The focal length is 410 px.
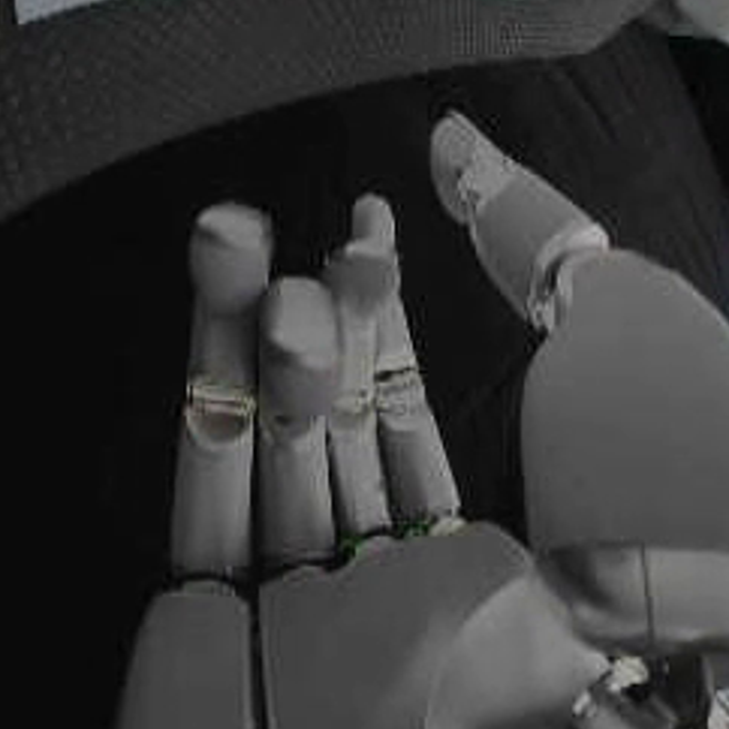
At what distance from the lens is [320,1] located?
0.21 metres

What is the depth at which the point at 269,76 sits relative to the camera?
9.96 inches

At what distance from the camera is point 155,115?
0.715 ft

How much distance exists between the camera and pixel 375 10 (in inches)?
9.55

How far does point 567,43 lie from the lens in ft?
1.68

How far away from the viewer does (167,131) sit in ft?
0.78

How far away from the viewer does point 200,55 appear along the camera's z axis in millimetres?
197

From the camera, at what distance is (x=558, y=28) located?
434 millimetres
